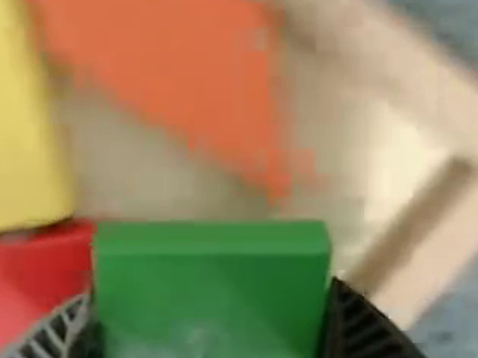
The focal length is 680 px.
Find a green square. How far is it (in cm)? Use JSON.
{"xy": [210, 308], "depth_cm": 11.3}
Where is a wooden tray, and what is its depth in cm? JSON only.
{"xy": [425, 161], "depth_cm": 13.0}
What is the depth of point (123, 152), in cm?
12.9
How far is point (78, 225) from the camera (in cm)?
13.3
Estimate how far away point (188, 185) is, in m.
0.132
